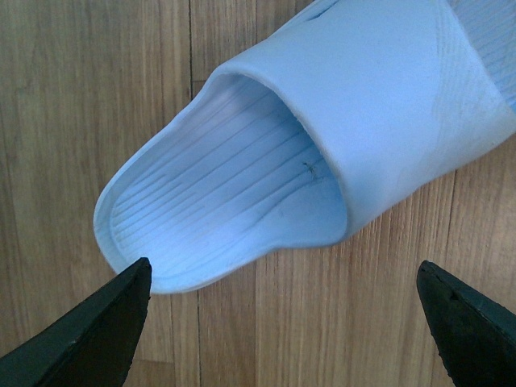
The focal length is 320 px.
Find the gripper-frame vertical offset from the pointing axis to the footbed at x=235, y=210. 20 mm down.
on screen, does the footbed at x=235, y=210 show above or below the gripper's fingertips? Above.
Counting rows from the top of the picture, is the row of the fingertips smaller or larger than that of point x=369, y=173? Larger.
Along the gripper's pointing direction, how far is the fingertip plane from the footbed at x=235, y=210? Roughly 66 mm.
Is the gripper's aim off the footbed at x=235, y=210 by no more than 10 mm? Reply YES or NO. NO
